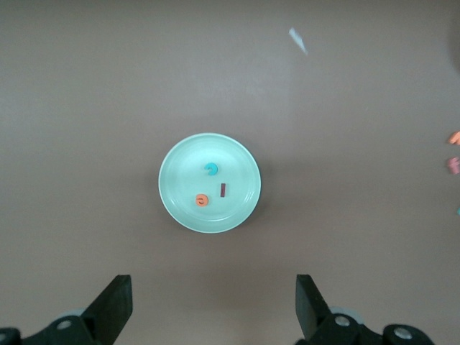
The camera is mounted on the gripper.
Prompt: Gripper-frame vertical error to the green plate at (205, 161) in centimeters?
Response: 5.6 up

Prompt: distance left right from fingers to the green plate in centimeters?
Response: 4.4 to the left

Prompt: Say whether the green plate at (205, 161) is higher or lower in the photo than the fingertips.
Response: higher

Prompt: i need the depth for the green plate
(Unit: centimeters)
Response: 55.1

